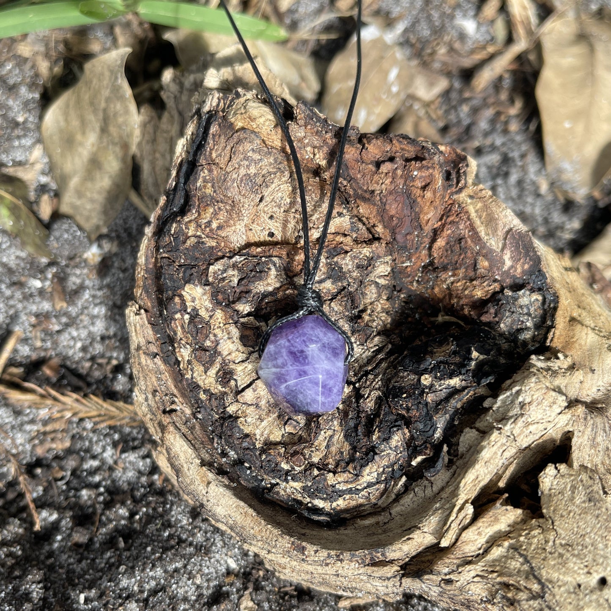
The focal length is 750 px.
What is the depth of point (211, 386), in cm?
18.7
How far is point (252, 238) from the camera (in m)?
0.19
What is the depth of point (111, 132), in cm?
23.0
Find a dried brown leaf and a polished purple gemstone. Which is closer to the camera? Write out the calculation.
Dried brown leaf: at (94, 143), depth ≈ 23.2 cm
Polished purple gemstone: at (305, 366), depth ≈ 18.4 cm
Depths: 18.4 < 23.2
Closer: polished purple gemstone
